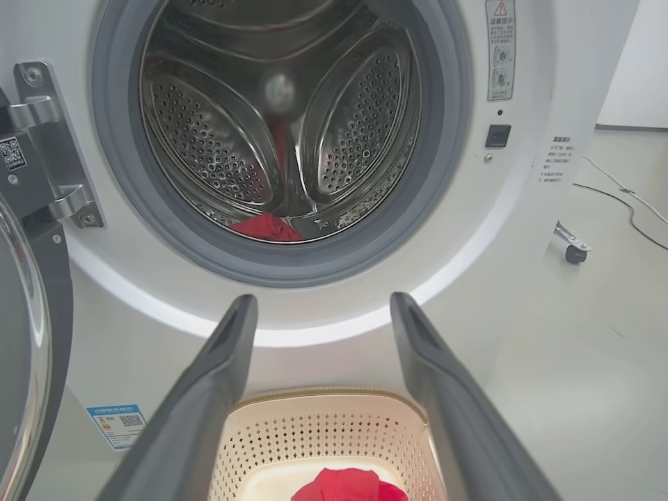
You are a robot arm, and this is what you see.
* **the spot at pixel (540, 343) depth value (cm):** 70.6
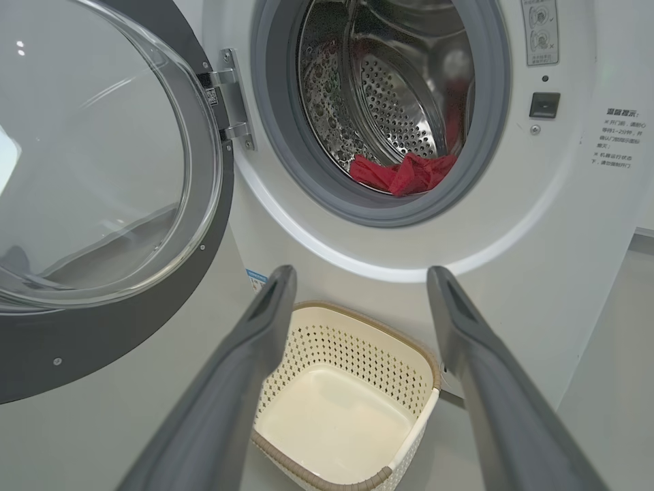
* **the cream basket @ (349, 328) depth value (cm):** 52.6
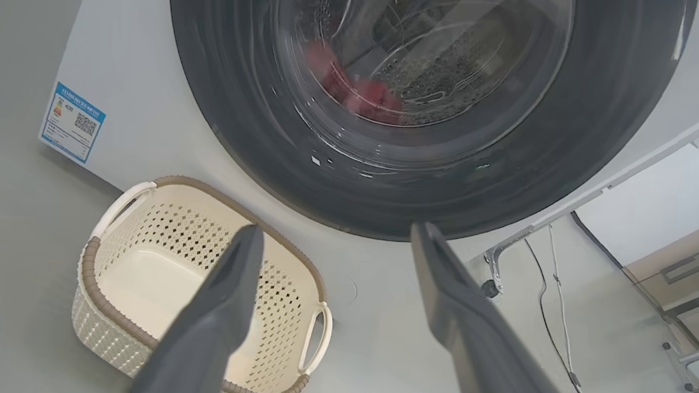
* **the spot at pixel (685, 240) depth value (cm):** 299.9
